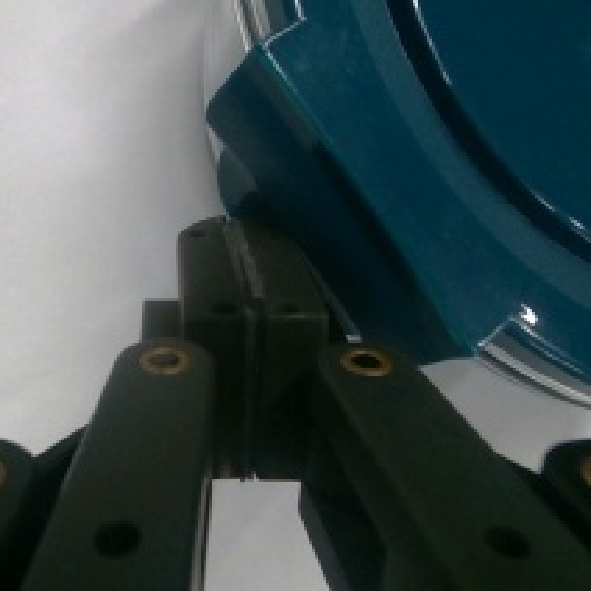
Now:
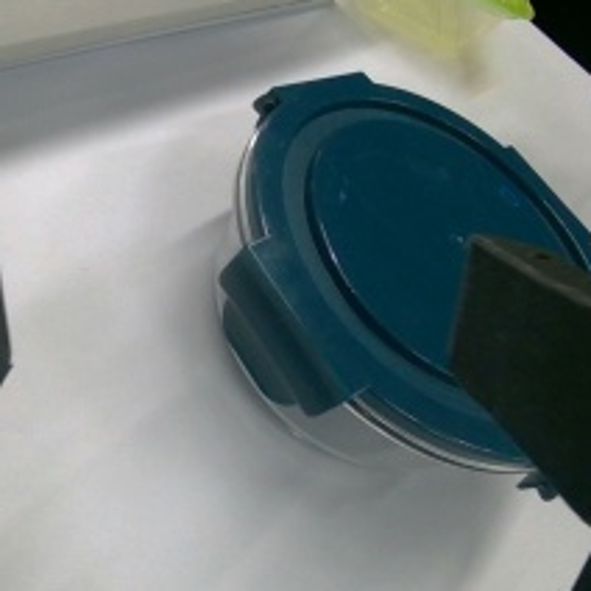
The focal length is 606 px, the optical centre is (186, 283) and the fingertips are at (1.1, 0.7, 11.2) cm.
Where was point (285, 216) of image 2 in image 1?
out of view
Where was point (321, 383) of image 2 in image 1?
[416, 316]
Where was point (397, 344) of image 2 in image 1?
[552, 225]
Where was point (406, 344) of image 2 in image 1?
[569, 224]
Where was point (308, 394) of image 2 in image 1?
[391, 334]
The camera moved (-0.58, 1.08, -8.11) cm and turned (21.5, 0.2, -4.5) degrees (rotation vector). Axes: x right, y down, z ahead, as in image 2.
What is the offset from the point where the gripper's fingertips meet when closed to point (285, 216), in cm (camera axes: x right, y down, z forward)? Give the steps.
In image 1: out of view, so can't triangulate
Estimated depth ≈ 17.4 cm
Right of the camera = (x - centre x) * depth / focal length = (285 - 186) * 17.4 / 606 = 2.8 cm
Down from the camera = (y - centre y) * depth / focal length = (216 - 283) * 17.4 / 606 = -1.9 cm
From the fingertips = (right, down, depth) - fingertips = (2.8, -1.9, 17.4) - (1.1, 0.7, 11.2) = (1.7, -2.6, 6.2) cm
Between the fingers? no
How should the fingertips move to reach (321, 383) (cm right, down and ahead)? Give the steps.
In image 1: (416, 316)
Lens distortion: small
Without the rotation = (416, 316) rotated by (-21.5, -0.2, 4.5) degrees = (424, 581)
Disparity in y = 581 - 383 = 198 px
Pixels from centre = 581 - 283 = 298 px
Depth = (focal length * move down - pixels from centre * move ahead) / disparity = (606 * 1.08 - 298 * (-8.11)) / 198 = (654.48 - (-2416.78)) / 198 = 3071.26 / 198 = 15.5 cm
Right of the camera = (x - centre x) * depth / focal length = (321 - 186) * 15.5 / 606 = 3.5 cm
Down from the camera = (y - centre y) * depth / focal length = (383 - 283) * 15.5 / 606 = 2.6 cm
From the fingertips = (right, down, depth) - fingertips = (3.5, 2.6, 15.5) - (1.1, 0.7, 11.2) = (2.4, 1.9, 4.3) cm
Between the fingers? no
